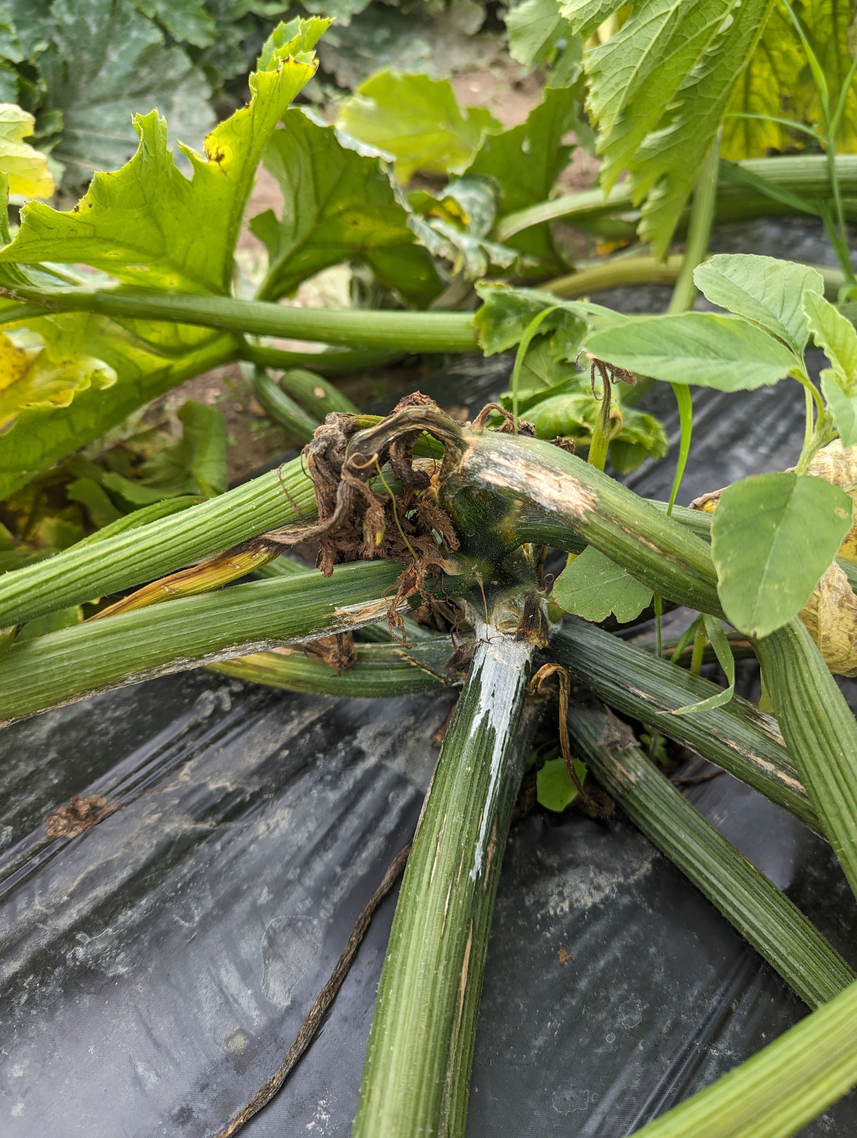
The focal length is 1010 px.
How long is it, the white fungal growth? (in millimetres) -> 66 millimetres
How much jaw opening does the dried plant debris located at [372, 510] require? (in millimetres) -> 43 millimetres
What's the depth of the thick green stem located at [709, 857] in this frame? (in millimetres) -> 260 millimetres
Determine the physical width of the white fungal growth. (in millimetres) -> 10 millimetres
